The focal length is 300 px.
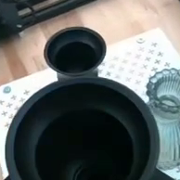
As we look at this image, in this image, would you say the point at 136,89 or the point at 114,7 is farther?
the point at 114,7

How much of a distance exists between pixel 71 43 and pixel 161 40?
8.91 inches

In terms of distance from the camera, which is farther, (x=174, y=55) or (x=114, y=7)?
(x=114, y=7)

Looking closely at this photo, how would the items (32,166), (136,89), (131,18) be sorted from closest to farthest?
(32,166) → (136,89) → (131,18)

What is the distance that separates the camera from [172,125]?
26.0 centimetres

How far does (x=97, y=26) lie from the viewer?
59.8 cm

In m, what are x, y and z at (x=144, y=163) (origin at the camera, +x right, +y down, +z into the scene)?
(0.013, 0.018, 0.073)

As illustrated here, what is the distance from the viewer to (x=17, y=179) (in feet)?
0.219

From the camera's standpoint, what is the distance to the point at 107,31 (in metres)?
0.589

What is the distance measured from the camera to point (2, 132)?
32.1cm

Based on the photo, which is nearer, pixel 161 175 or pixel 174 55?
pixel 161 175

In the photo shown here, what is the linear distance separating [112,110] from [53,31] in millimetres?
538

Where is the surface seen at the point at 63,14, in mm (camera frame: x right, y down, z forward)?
(-56, -154, 624)

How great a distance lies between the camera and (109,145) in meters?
0.097

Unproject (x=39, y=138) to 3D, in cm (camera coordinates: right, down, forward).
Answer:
(-1.4, 1.4, 8.4)

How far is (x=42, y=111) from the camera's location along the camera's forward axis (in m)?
0.082

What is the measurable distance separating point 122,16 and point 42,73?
11.77 inches

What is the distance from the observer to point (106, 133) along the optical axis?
0.094 metres

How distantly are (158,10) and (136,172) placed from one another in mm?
569

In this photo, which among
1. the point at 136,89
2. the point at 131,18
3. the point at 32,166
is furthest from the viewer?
the point at 131,18

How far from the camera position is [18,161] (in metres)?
0.071

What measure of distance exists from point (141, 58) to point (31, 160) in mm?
295

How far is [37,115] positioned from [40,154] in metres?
0.012
